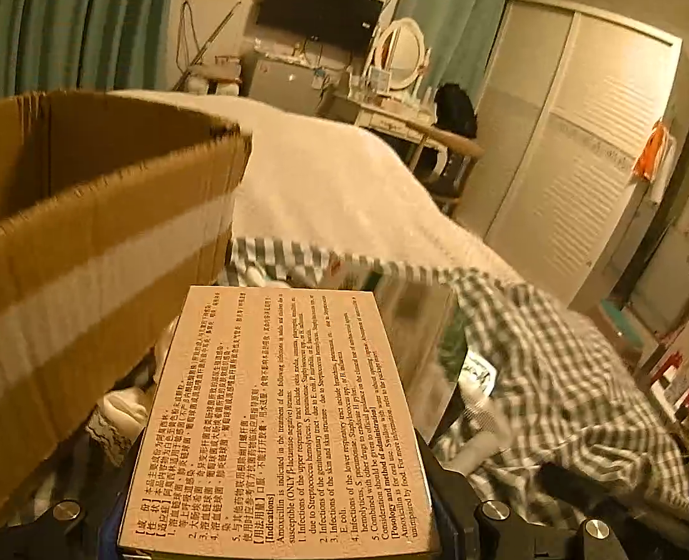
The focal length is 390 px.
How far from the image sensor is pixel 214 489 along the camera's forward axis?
0.251 ft

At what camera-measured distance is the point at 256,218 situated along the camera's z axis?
40.0 cm

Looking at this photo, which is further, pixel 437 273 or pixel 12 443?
pixel 437 273

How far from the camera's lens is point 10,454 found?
0.088 m

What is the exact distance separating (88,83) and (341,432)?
2.509 metres

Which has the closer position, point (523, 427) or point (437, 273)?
point (523, 427)

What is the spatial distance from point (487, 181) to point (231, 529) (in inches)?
113.96

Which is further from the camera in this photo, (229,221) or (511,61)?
(511,61)

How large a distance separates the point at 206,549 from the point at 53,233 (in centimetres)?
10.3

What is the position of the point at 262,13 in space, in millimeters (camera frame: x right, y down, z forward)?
(-400, -1620, 1867)

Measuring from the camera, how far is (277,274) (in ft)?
1.106

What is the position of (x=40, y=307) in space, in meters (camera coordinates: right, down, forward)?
(-0.099, 0.006, 0.098)

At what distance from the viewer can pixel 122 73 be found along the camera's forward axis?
5.749 ft

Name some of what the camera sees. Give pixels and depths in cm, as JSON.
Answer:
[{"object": "flat tan medicine box", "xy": [281, 426], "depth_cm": 9.6}, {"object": "open cardboard box", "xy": [1, 292], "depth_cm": 7.7}]

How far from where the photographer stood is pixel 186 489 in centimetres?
7.5

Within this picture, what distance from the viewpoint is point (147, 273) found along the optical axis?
16.9cm

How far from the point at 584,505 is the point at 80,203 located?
1.167ft

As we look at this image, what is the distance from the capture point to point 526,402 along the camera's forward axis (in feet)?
1.005
